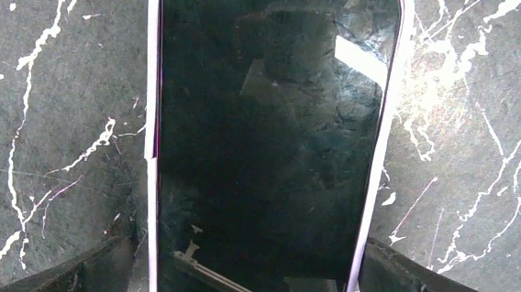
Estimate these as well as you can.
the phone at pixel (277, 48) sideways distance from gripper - right by 12 mm
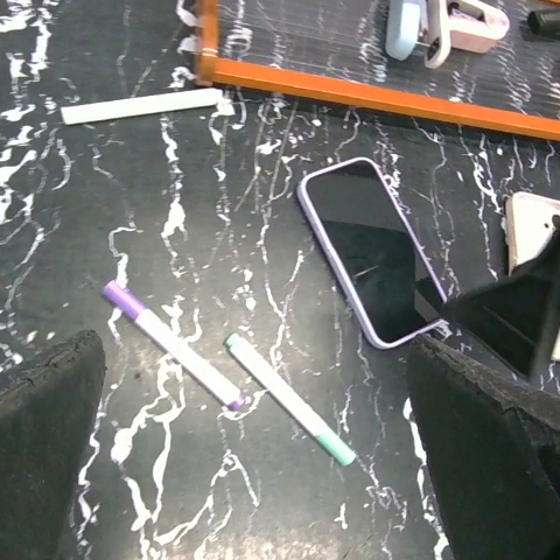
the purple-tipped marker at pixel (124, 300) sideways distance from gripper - left by 91 mm
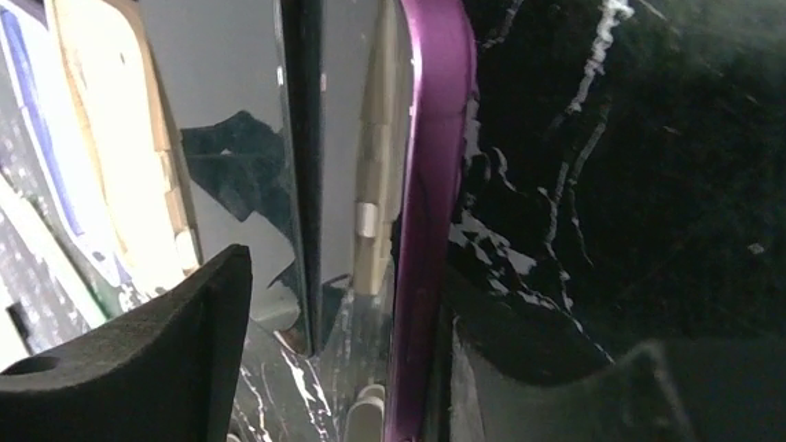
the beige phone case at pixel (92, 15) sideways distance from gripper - left by 88 mm
